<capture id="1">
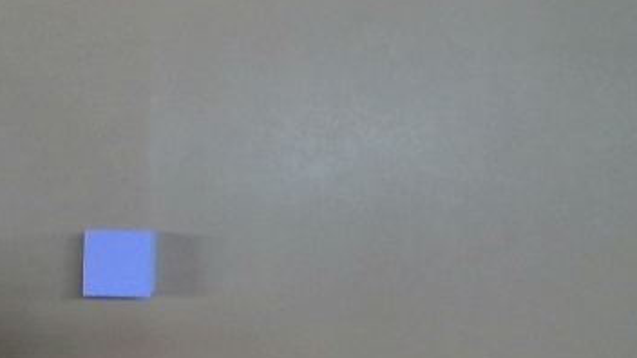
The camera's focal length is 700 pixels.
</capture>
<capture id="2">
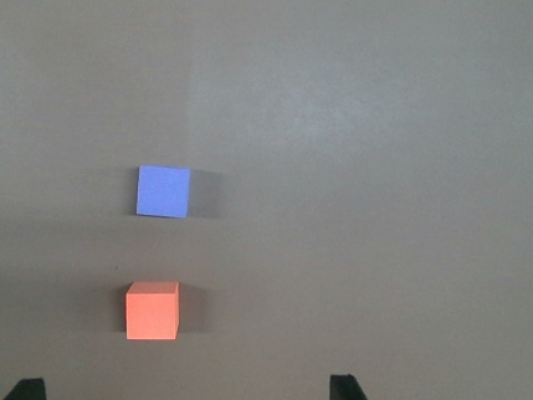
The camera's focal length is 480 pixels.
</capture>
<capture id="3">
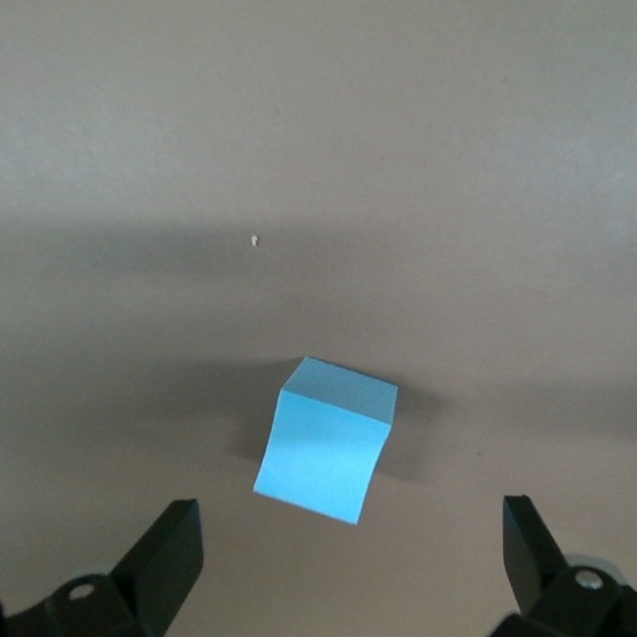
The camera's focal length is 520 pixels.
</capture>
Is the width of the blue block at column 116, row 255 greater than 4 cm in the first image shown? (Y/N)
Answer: Y.
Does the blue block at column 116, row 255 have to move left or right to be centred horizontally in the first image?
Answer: right
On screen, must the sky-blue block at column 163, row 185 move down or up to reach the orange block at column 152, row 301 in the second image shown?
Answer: down
